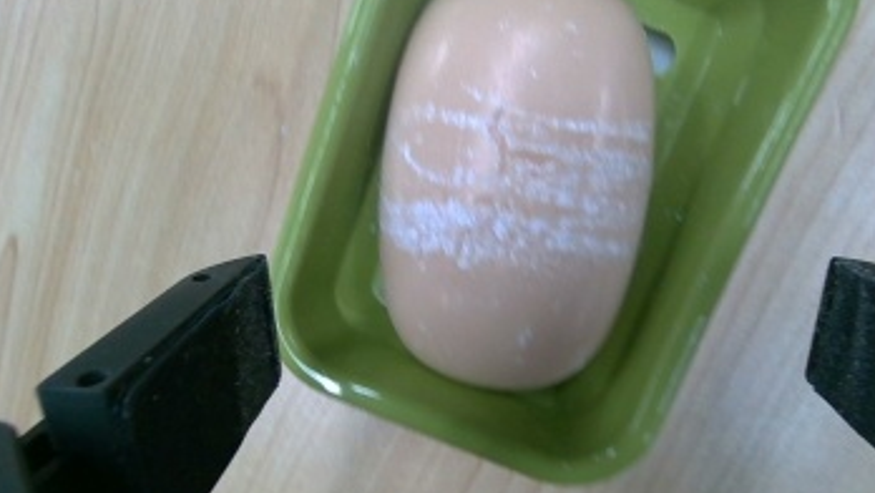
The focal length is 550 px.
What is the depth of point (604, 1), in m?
0.107
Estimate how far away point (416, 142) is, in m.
0.109
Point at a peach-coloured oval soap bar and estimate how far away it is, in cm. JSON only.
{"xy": [516, 162], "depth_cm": 10.5}
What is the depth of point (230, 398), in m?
0.077
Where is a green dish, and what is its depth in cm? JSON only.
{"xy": [753, 18], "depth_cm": 11.9}
